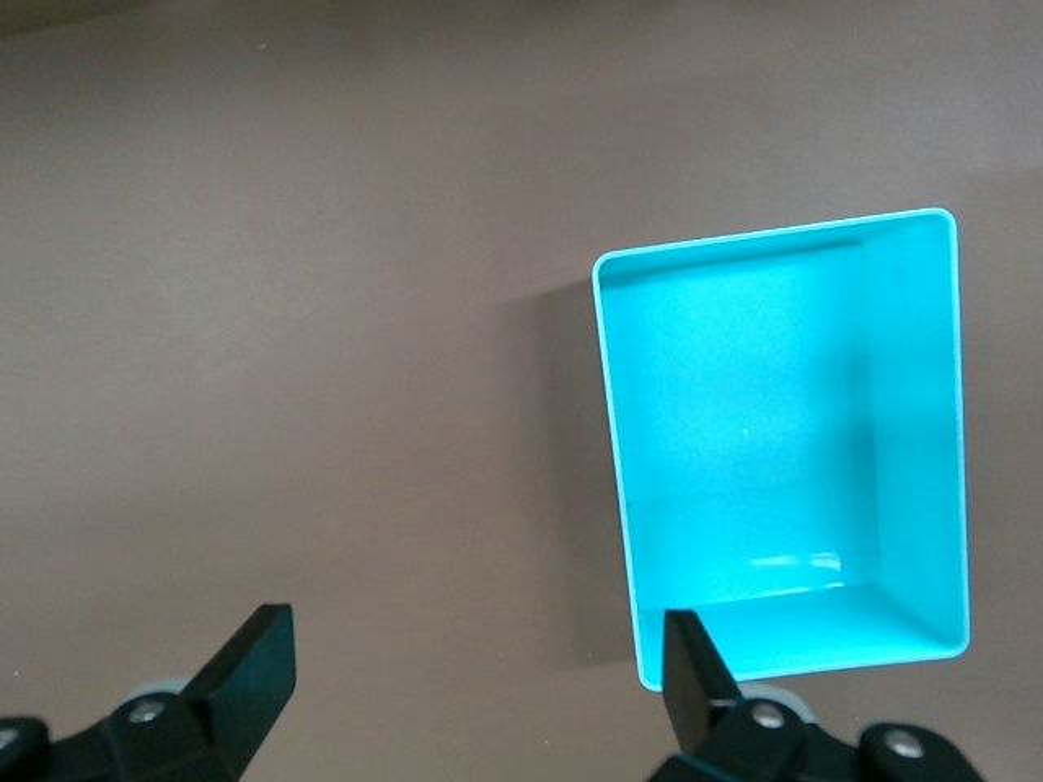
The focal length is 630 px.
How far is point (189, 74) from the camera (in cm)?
50.9
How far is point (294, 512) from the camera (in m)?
0.558
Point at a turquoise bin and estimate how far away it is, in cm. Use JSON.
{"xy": [779, 362], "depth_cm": 53.0}
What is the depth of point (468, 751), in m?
0.587
